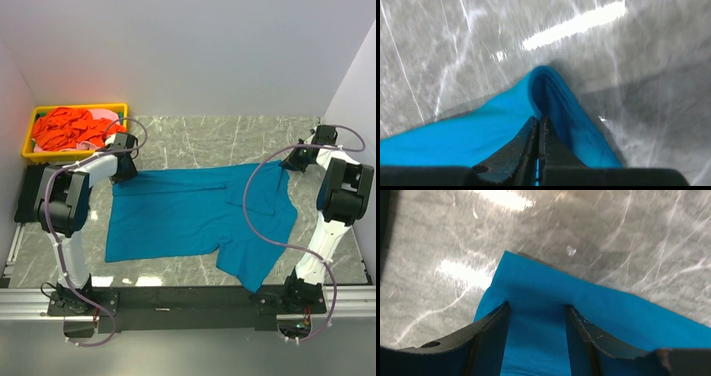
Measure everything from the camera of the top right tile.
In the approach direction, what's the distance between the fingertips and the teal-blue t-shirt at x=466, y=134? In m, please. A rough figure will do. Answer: Roughly 0.03 meters.
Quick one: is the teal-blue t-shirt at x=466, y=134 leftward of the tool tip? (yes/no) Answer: Yes.
